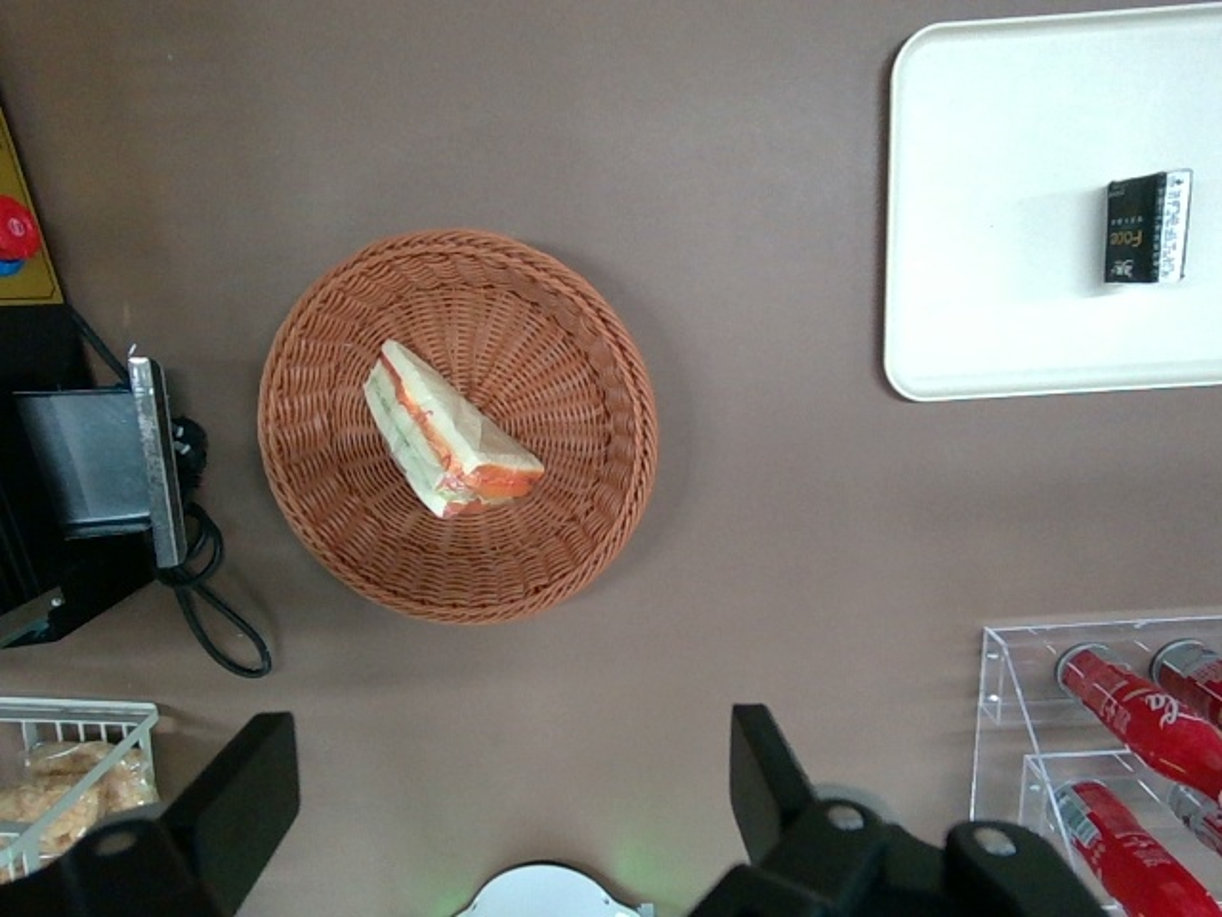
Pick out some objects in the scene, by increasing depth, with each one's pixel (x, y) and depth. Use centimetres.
packaged bread: [457, 461]; 47.4 cm
small black box: [1148, 214]; 50.7 cm
red soda bottle: [1142, 877]; 50.7 cm
red soda bottle: [1171, 740]; 52.5 cm
white tray: [1007, 138]; 53.6 cm
brown wicker basket: [520, 333]; 56.2 cm
packaged bread: [88, 797]; 61.5 cm
packaged bread: [128, 784]; 63.3 cm
clear acrylic organizer: [1033, 738]; 65.2 cm

